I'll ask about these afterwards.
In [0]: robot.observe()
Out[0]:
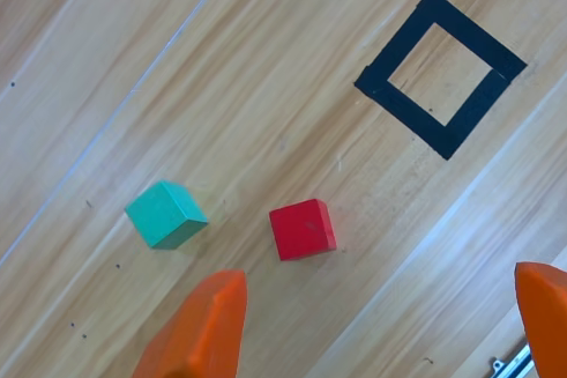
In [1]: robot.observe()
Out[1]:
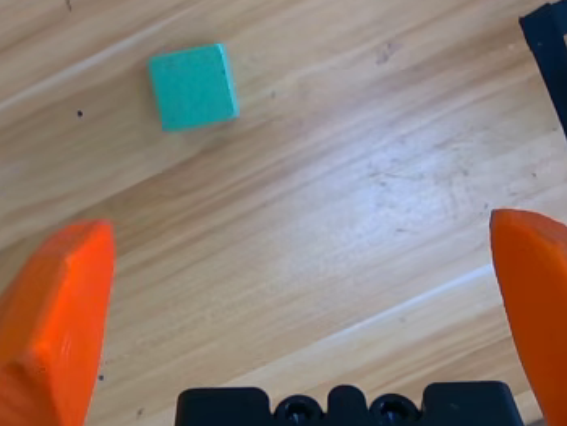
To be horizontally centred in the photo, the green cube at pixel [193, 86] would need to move right.
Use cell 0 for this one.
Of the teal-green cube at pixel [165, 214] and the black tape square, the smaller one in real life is the teal-green cube.
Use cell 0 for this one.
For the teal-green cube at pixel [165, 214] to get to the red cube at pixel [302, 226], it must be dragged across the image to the right.
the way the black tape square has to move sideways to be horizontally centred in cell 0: left.
